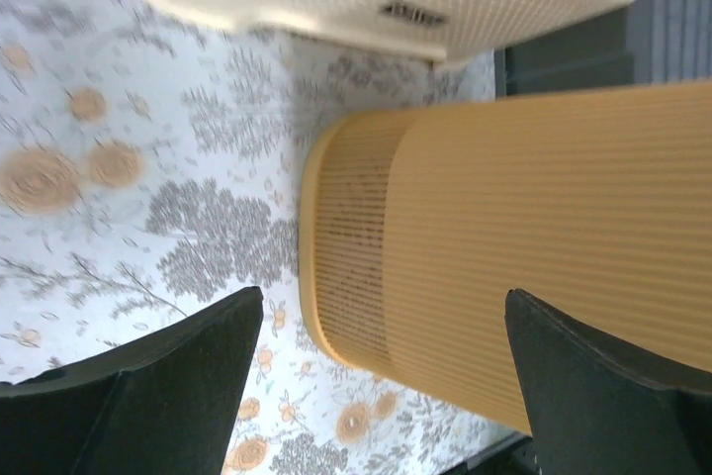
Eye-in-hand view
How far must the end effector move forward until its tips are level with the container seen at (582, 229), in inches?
About 2.0 inches, forward only.
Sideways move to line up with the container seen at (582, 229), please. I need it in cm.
Looks like 9.2 centimeters to the right.
